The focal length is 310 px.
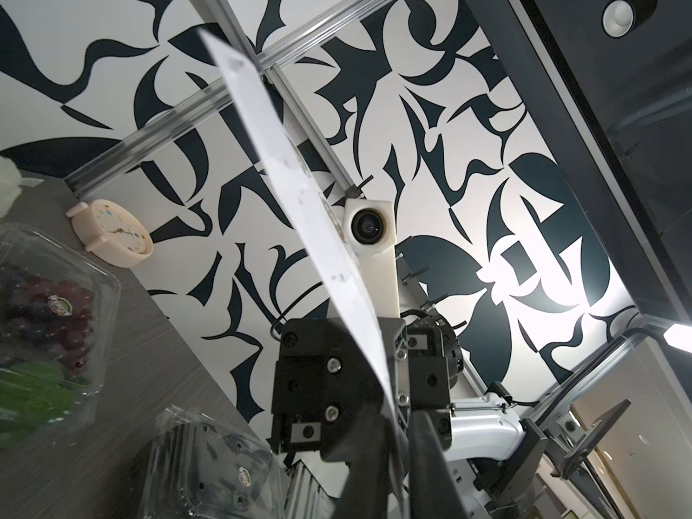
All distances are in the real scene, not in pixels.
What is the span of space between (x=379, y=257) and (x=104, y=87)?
2.122 ft

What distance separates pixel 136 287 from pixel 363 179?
1.638 feet

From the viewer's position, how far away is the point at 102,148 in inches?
28.04

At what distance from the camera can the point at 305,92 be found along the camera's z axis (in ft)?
2.42

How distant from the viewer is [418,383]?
0.572ft

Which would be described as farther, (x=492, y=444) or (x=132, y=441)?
(x=132, y=441)

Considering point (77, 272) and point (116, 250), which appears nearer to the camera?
point (77, 272)

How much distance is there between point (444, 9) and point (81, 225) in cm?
86.3

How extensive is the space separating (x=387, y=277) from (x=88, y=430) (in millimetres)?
449

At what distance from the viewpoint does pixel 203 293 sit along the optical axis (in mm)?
757

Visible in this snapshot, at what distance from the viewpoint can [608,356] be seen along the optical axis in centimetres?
71.5

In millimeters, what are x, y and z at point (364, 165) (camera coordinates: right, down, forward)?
(50, -209, 739)

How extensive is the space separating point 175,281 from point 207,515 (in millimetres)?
490

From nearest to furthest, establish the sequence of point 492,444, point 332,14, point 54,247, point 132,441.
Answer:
point 492,444 < point 54,247 < point 132,441 < point 332,14

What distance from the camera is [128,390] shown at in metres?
0.51

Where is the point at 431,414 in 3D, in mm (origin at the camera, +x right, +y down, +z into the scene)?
(48, 80, 167)

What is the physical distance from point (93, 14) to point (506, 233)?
0.83 m

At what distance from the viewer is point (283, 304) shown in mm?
754

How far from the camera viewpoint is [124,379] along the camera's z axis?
0.51 metres

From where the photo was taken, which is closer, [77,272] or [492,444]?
[492,444]

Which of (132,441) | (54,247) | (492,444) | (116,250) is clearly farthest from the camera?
(116,250)

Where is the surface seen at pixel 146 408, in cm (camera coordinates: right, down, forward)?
(-28.7, 20.6, 51.5)

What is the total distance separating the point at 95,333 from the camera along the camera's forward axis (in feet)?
1.33
